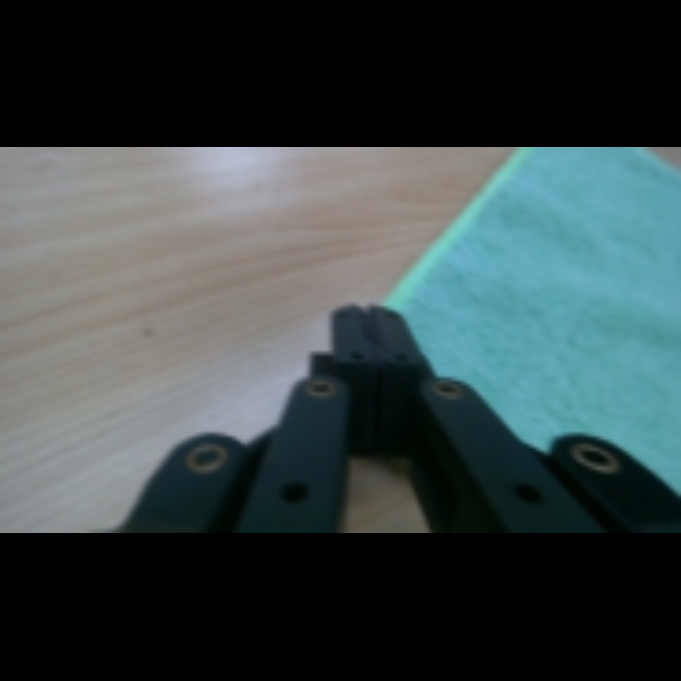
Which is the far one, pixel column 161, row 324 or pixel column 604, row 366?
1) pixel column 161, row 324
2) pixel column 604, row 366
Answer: 2
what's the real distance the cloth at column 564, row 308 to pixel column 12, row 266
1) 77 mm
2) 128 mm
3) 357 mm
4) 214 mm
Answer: 4
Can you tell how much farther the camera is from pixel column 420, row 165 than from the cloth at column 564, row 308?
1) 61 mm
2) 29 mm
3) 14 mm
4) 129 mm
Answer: 2
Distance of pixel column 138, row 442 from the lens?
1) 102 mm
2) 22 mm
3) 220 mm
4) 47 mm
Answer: 1
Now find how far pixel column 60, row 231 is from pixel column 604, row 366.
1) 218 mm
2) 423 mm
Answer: 1
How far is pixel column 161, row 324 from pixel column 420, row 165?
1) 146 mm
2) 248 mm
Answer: 1
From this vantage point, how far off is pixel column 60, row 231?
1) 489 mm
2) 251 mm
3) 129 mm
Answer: 3
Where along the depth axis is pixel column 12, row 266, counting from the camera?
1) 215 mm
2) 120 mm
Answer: 2
